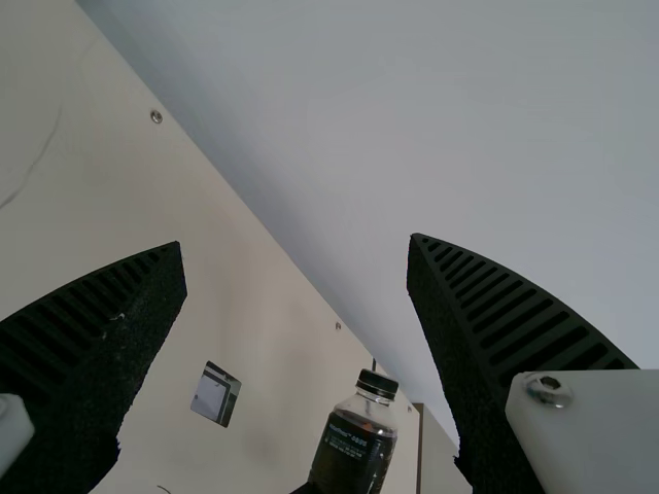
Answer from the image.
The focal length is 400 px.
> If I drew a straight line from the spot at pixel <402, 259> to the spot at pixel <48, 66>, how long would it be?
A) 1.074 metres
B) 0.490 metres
B) 0.490 metres
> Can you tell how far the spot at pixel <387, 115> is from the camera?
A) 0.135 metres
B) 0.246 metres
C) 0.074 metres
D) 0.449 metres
D) 0.449 metres
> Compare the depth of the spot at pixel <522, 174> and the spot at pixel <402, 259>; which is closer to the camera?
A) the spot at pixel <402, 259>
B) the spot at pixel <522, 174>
B) the spot at pixel <522, 174>
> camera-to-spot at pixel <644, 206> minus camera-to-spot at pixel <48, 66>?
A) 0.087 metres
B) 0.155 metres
B) 0.155 metres
